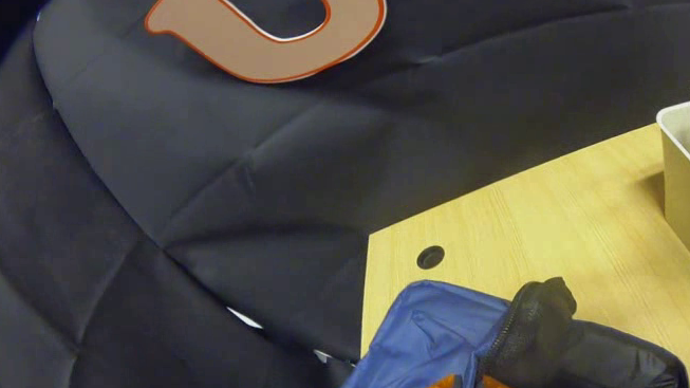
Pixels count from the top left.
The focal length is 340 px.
point (406, 84) further than 0.6m from cam
(yes/no)
No.
Of point (574, 8) and point (583, 361), which is a longer way from the camera?
point (574, 8)
What distance separates point (604, 0) from the camera, in meters?
0.312
Which is the far one, point (324, 178) or point (435, 345)?
point (324, 178)
In this picture, how far from the camera is point (558, 97), in meters?
0.460
